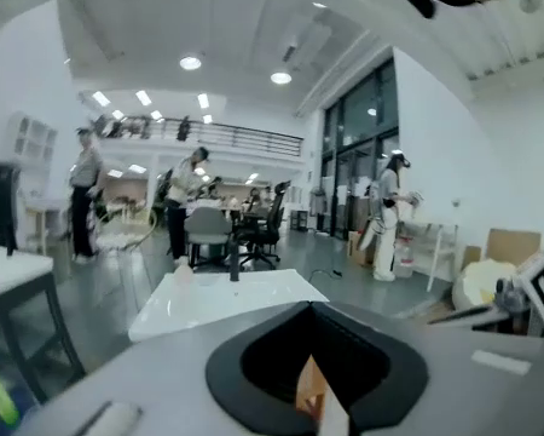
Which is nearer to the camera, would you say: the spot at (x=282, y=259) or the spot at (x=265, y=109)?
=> The spot at (x=282, y=259)
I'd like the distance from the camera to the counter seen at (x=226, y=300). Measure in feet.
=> About 2.0 feet
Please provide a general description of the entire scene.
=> The photo shows a spacious, bright indoor workspace with white walls, ceiling lights and a railed upper level. Several people are standing around the room, some wearing devices on their heads, among tables and chairs. Tall dark-framed windows or doors are visible towards the right.
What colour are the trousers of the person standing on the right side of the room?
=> The trousers are white.
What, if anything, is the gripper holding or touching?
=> No held object is clearly visible.
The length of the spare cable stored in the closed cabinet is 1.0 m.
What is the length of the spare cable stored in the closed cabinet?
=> 1.0 m
